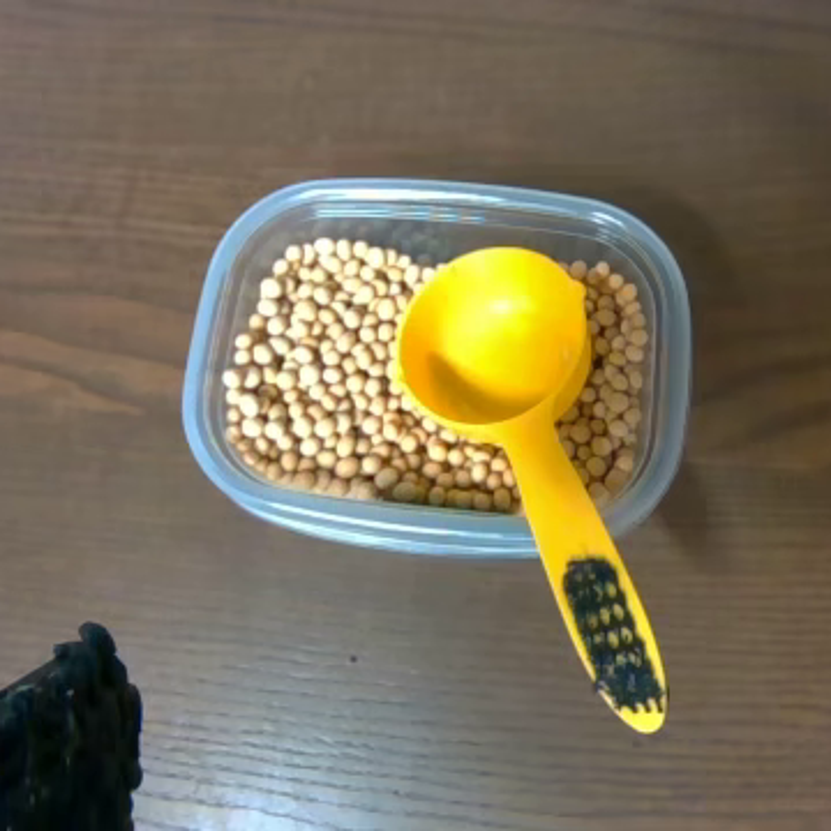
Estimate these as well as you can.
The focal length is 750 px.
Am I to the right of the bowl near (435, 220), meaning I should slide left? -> yes
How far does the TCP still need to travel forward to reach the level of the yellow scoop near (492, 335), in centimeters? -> Close to 17.9 cm.
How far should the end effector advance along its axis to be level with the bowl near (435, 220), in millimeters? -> 192 mm from the fingertips.
